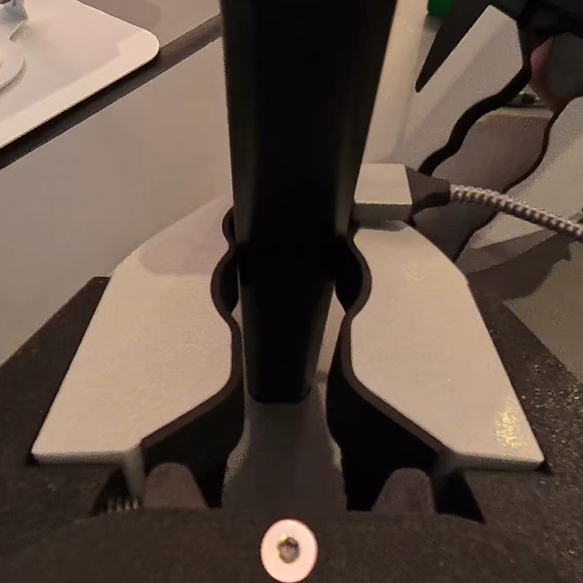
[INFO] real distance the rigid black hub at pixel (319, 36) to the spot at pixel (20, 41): 13.3 in
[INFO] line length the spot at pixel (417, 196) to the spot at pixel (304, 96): 1.9 in
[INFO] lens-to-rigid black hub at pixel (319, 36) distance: 2.1 in
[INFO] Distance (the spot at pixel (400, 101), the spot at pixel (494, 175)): 3.1 in
